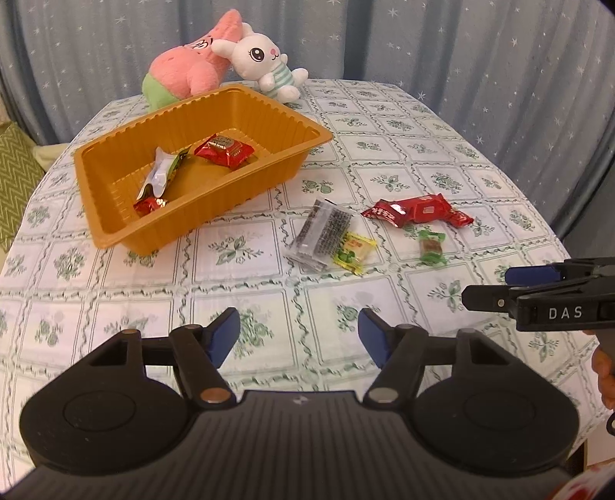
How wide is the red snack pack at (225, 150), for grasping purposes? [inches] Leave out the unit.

1.5

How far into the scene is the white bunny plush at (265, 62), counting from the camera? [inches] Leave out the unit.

17.3

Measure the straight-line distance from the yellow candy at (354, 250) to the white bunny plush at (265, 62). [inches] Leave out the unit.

15.3

